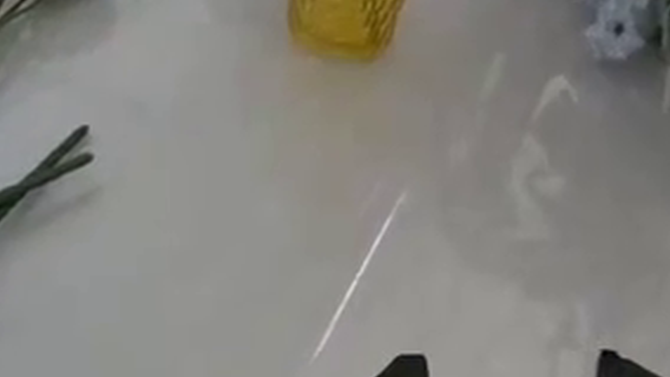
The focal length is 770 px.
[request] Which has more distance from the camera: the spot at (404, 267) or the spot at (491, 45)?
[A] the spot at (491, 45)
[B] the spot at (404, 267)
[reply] A
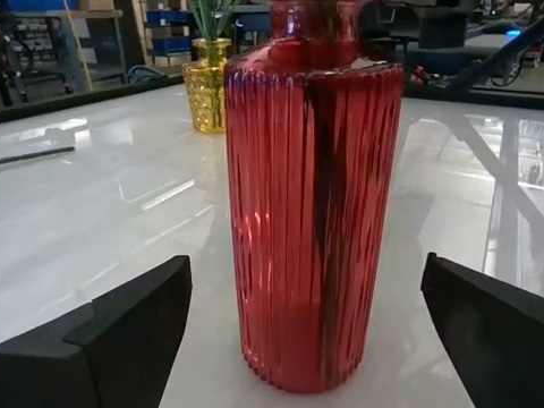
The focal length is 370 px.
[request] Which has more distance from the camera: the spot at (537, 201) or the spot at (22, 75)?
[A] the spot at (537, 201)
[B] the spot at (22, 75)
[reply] B
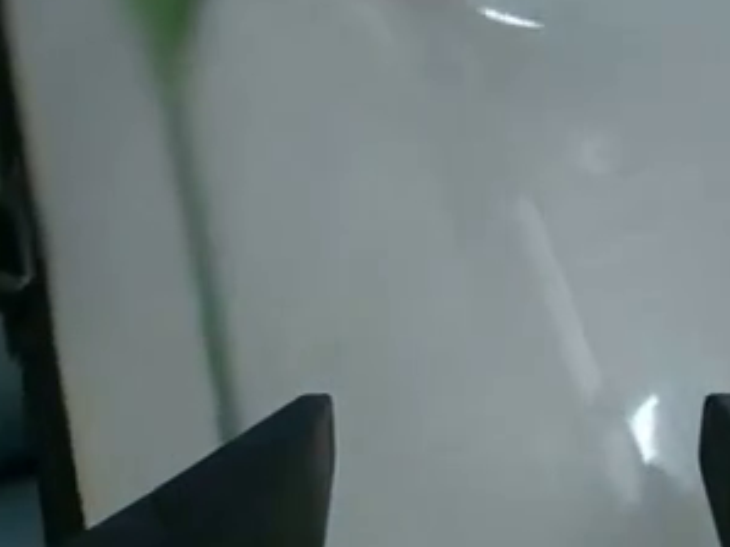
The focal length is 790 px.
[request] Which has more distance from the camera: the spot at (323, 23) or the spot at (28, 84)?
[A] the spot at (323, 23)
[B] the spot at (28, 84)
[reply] B
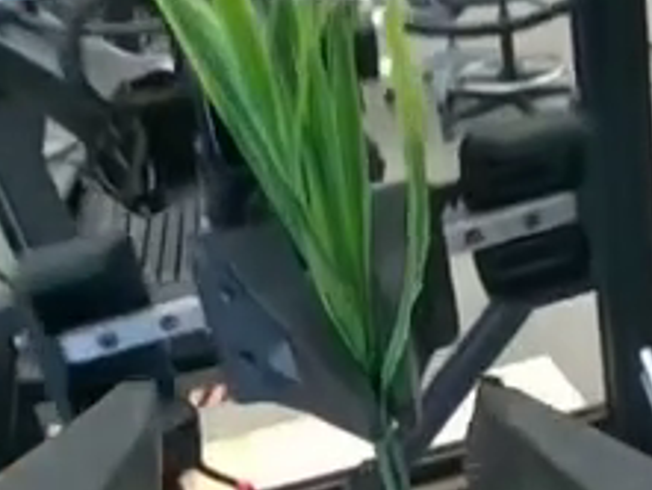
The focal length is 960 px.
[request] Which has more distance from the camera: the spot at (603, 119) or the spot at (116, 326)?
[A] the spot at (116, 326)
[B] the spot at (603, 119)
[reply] B
